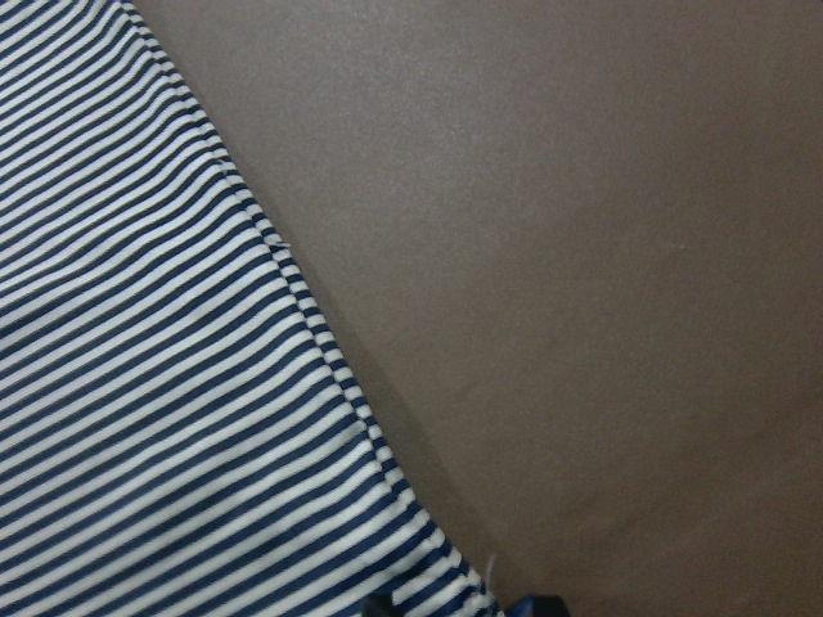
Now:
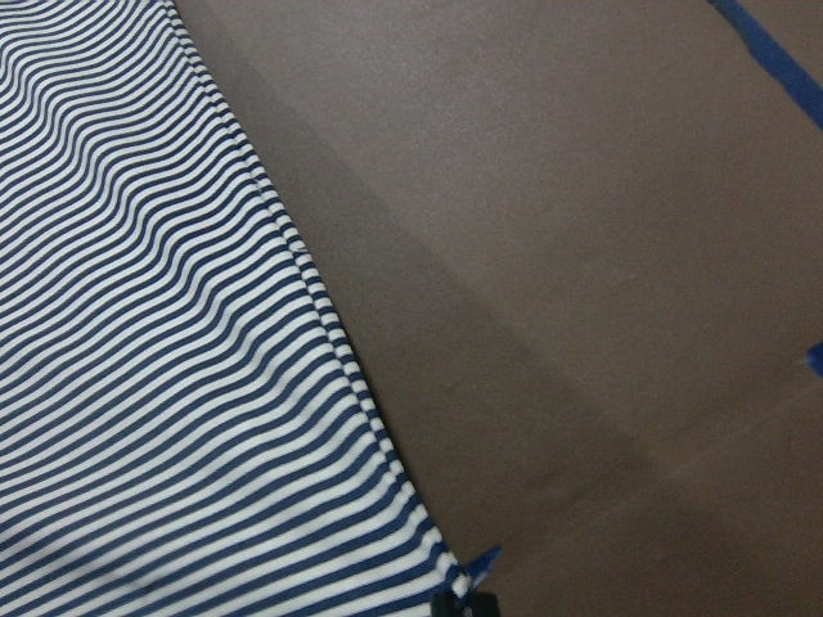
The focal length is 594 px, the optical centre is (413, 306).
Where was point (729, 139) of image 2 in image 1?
[788, 82]
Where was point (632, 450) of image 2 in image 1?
[694, 463]
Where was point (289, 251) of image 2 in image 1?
[255, 226]
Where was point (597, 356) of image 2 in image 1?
[643, 346]
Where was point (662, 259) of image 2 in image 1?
[717, 225]
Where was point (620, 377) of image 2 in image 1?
[674, 371]
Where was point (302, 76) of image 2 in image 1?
[270, 26]
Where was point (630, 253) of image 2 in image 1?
[677, 220]
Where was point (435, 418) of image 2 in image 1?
[442, 430]
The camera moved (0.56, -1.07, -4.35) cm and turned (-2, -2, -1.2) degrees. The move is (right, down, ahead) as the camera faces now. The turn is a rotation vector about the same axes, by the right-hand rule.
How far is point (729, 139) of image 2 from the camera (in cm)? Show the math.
Same point in image 1: (788, 82)
Lens distortion: small
With the camera's turn undone = (788, 82) rotated by (2, 2, 1.2) degrees = (828, 61)
Parallax in x = 828 - 729 = 99 px
Pixels from centre = 828 - 413 = 415 px
Depth = (focal length * move right - pixels from centre * move ahead) / parallax = (594 * 0.56 - 415 * (-4.35)) / 99 = (332.64 - (-1805.25)) / 99 = 2137.89 / 99 = 21.6 cm
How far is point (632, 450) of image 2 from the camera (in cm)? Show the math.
Same point in image 1: (694, 463)
Lens distortion: small
With the camera's turn undone = (694, 463) rotated by (2, 2, 1.2) degrees = (714, 450)
Parallax in x = 714 - 632 = 82 px
Pixels from centre = 714 - 413 = 301 px
Depth = (focal length * move right - pixels from centre * move ahead) / parallax = (594 * 0.56 - 301 * (-4.35)) / 82 = (332.64 - (-1309.35)) / 82 = 1641.99 / 82 = 20.0 cm
